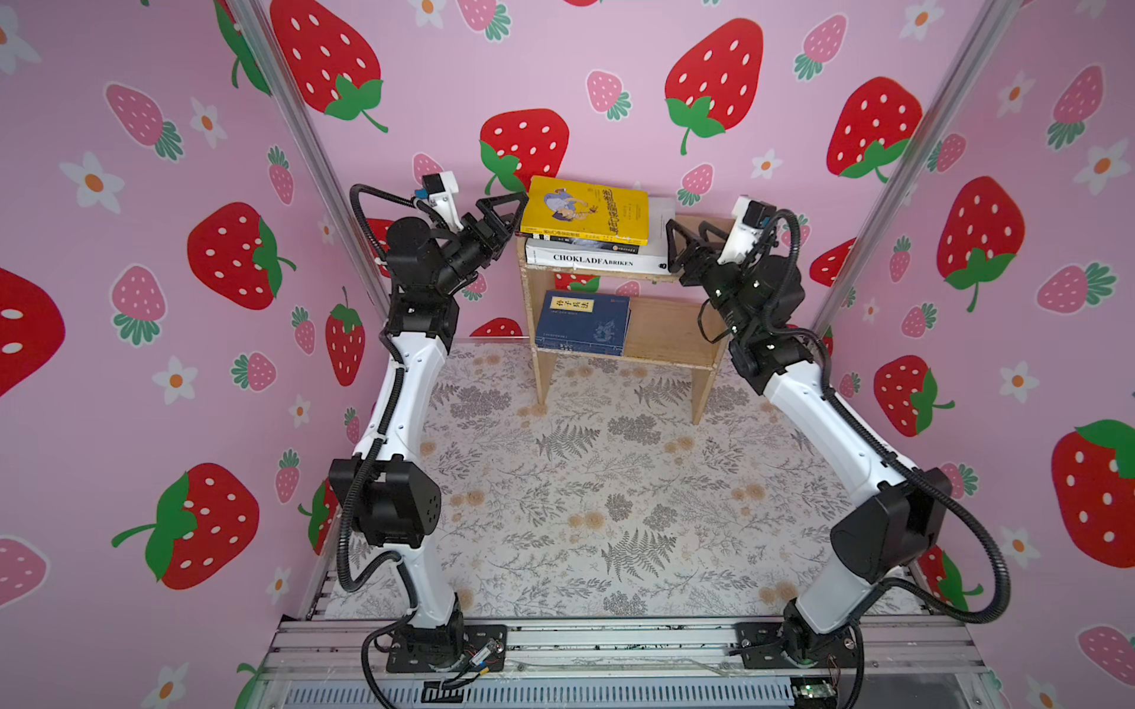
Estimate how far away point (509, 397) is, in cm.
111.5
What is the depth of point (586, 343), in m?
0.891
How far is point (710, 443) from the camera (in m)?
1.028
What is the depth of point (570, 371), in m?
1.178
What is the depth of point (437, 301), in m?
0.620
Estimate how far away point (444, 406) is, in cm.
110.1
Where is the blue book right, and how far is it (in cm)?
(592, 323), 91.4 cm
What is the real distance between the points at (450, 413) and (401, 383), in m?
0.572
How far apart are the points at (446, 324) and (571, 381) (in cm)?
57.9
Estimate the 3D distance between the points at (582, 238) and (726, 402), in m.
0.613
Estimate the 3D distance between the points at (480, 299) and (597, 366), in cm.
36.8
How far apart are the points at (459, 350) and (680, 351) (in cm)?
63.3
